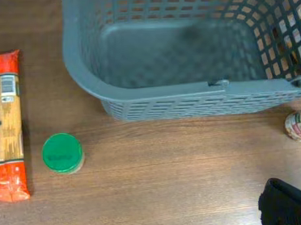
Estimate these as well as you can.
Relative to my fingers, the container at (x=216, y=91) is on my right.
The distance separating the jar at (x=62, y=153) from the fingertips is 36.6 cm.
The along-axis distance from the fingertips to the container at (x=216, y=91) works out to 18.8 cm.
